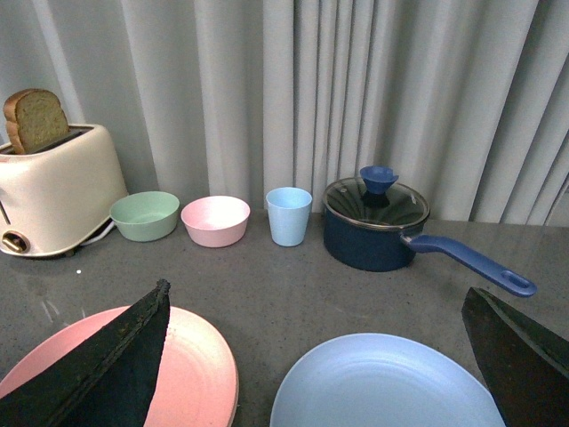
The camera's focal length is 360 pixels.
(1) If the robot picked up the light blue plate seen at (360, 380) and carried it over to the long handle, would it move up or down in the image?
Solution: up
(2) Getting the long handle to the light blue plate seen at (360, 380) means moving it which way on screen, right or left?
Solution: left
